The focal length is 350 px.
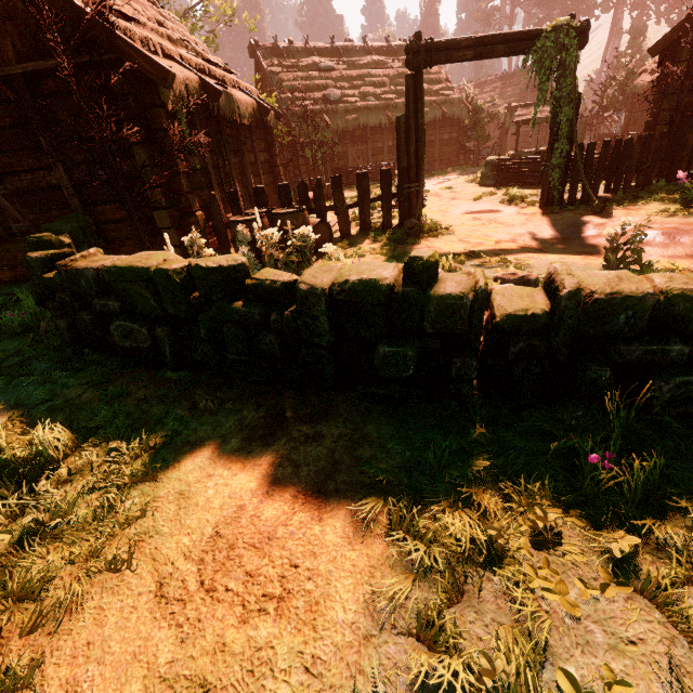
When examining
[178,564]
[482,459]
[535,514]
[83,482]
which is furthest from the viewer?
[83,482]

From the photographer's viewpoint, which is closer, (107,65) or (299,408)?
(299,408)

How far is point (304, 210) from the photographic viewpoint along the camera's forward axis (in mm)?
6277

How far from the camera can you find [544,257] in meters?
5.77

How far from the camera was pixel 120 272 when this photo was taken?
3.11 metres

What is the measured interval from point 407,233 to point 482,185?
895 centimetres

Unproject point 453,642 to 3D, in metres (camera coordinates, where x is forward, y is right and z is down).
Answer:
(1.39, 0.43, 1.19)

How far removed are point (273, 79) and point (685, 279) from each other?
77.5ft

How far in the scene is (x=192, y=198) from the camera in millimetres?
7094

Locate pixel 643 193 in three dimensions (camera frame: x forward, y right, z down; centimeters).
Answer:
(863, 741, -382)

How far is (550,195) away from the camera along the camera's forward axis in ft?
29.3

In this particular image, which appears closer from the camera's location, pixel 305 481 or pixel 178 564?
pixel 178 564

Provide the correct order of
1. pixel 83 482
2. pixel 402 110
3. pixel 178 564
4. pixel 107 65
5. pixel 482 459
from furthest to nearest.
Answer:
1. pixel 402 110
2. pixel 107 65
3. pixel 83 482
4. pixel 482 459
5. pixel 178 564

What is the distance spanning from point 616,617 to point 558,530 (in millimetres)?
378

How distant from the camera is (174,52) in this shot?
744 centimetres

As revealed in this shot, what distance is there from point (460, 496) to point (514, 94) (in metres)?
47.5

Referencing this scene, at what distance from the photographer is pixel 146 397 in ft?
10.1

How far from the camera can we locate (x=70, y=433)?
2.78 m

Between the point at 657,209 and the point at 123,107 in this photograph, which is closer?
the point at 123,107

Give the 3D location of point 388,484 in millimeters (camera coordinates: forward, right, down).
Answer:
(2129, 256, 848)

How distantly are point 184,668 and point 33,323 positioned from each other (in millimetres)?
5621

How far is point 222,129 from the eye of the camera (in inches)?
361

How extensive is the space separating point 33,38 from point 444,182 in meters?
15.8
